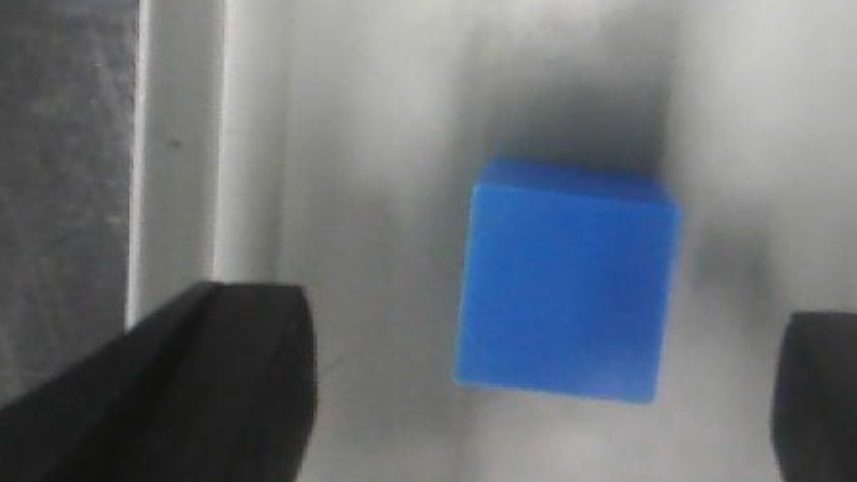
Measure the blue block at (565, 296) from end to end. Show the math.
Actual span: about 4.3 cm
Edge pixels: (555, 394), (580, 169)
Span in the image = sqrt((580 - 555)^2 + (394 - 169)^2) = 226 px
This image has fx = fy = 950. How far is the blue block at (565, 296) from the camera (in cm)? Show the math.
Distance from the camera = focal length * actual span / span in the image = 950 * 4.3 / 226 = 18.1 cm
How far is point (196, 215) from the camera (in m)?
0.193
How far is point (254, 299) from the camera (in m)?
0.115
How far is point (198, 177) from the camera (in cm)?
19.3
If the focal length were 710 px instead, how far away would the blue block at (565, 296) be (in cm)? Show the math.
Distance from the camera = focal length * actual span / span in the image = 710 * 4.3 / 226 = 13.5 cm
